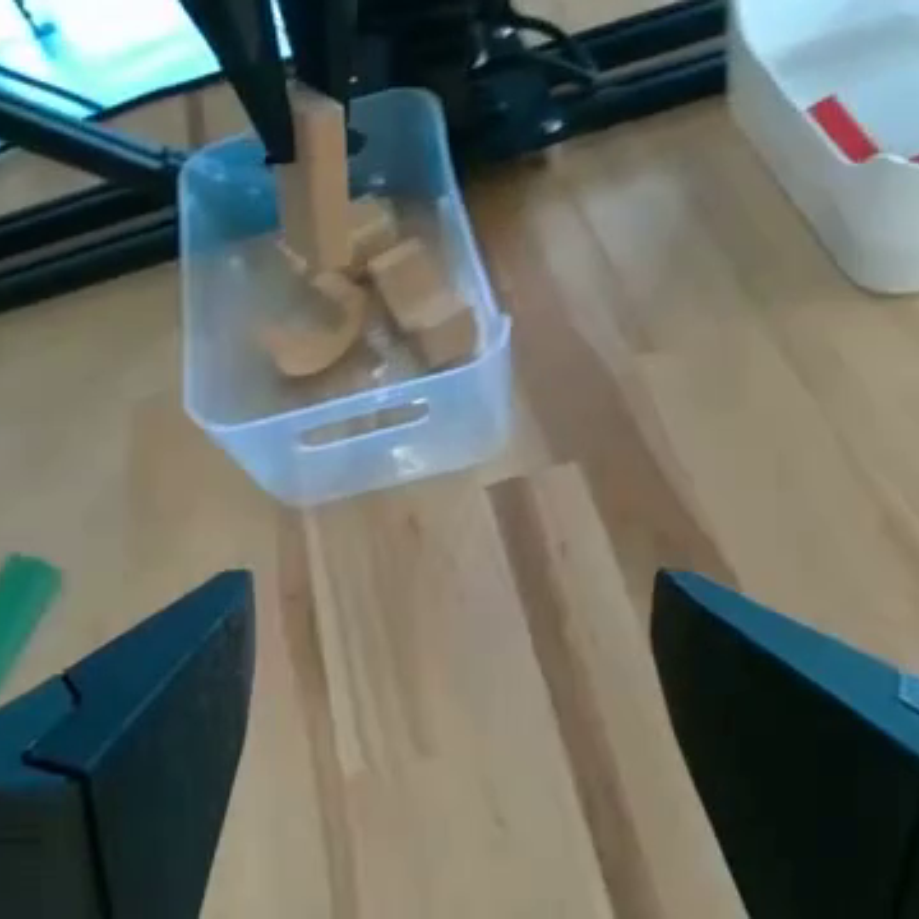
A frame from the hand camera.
camera depth of the block at pixel x=312, y=182 (cm): 28.7
the green bar at pixel x=24, y=588 left-right offset from the jaws (cm; count right as positive): -18.6
Wrist image vertical direction from the gripper axis for the block at pixel x=312, y=182: up
L/R of the block at pixel x=312, y=182 w.r.t. gripper: left
forward reach from the jaw tips to the green bar at pixel x=24, y=588 (cm): 25.5
